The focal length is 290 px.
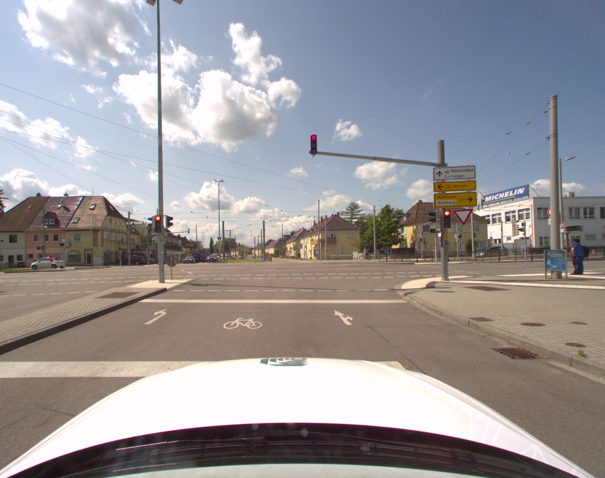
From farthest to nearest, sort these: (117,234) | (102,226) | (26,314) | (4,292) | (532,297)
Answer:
1. (117,234)
2. (102,226)
3. (4,292)
4. (532,297)
5. (26,314)

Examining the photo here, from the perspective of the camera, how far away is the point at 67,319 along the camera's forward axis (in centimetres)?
550

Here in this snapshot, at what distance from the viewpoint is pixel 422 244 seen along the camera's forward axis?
45.6 meters

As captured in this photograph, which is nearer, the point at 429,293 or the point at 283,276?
the point at 429,293

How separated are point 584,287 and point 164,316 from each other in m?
13.0

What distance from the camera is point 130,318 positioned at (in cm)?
627

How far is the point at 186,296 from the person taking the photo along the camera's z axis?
9.24 metres

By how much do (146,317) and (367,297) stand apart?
6495 mm

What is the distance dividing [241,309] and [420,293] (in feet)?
19.6

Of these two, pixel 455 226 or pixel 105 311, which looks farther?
pixel 455 226

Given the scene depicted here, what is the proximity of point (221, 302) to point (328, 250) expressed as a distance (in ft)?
184

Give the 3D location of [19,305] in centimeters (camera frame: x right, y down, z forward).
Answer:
(-859, 197, 792)

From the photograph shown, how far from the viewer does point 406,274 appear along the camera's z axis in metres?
16.4

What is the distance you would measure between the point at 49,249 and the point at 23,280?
38.1m

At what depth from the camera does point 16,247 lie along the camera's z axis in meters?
44.0

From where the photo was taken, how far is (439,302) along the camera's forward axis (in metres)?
7.95

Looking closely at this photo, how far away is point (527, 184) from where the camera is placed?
182 ft

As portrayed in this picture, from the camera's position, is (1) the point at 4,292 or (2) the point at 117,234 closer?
(1) the point at 4,292

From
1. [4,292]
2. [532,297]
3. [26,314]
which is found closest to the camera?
[26,314]

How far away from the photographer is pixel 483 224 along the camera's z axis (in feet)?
170

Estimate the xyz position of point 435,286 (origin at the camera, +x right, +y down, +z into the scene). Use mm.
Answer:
(5011, 1824, 11329)

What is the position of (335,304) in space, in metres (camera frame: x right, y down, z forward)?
(0.92, 1.86, 8.27)

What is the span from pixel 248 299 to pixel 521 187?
64567 mm
